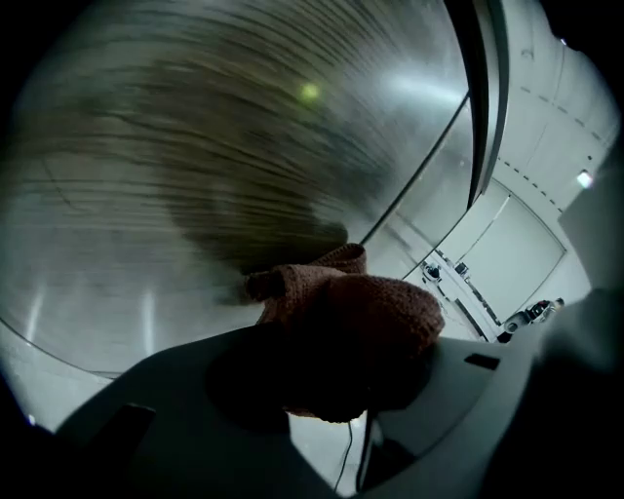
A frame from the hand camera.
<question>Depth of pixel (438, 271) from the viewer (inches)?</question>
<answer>Approximately 92.6 in</answer>
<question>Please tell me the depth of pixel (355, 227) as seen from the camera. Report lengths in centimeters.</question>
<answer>Approximately 9.9 cm</answer>
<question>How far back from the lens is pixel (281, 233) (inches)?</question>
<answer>Approximately 2.8 in</answer>
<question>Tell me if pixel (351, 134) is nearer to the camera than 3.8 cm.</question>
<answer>No</answer>
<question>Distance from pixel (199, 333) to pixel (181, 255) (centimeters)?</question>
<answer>Approximately 11.6 cm</answer>
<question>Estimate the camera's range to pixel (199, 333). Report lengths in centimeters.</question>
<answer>Approximately 11.1 cm</answer>
